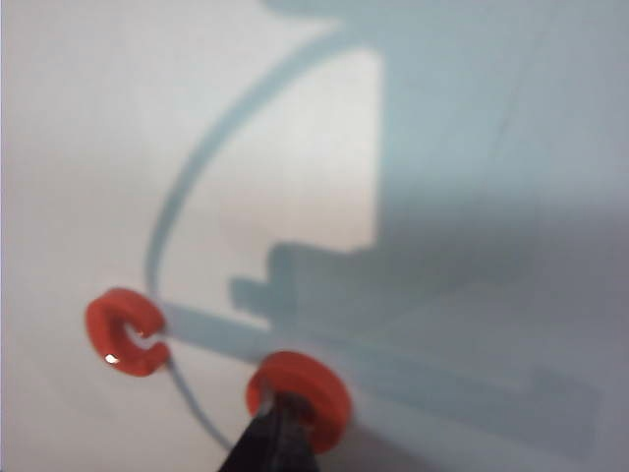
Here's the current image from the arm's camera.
<question>nearer the camera? the spot at [302, 121] or the spot at [119, 330]
Format: JSON</question>
<answer>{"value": "spot at [302, 121]"}</answer>
<question>31 millimetres — is the spot at [496, 95] closer than that to the camera? Format: JSON</question>
<answer>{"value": false}</answer>
<question>How far back from the lens is the spot at [613, 431], in mm? Format: JSON</question>
<answer>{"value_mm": 80}</answer>
<question>Could you figure out which of the spot at [256, 327] and the spot at [392, 131] is farther away? Format: JSON</question>
<answer>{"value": "spot at [256, 327]"}</answer>
<question>Estimate the distance between the camera and the spot at [302, 40]. Give it in mm. Format: JSON</question>
<answer>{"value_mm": 74}</answer>
